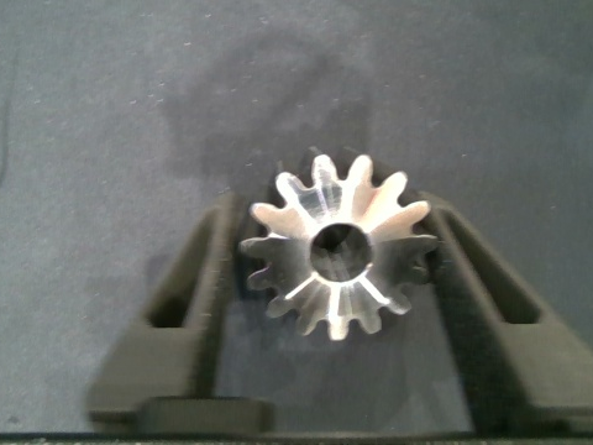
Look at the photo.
How far does the point at (572, 225) lie from the point of view of this shot (cm)? -> 13.3 cm
The point at (210, 94) — depth (cm)? -> 11.8 cm
Please tell me the depth of the point at (126, 36) as seen from the camera. Answer in cm. -> 11.3 cm
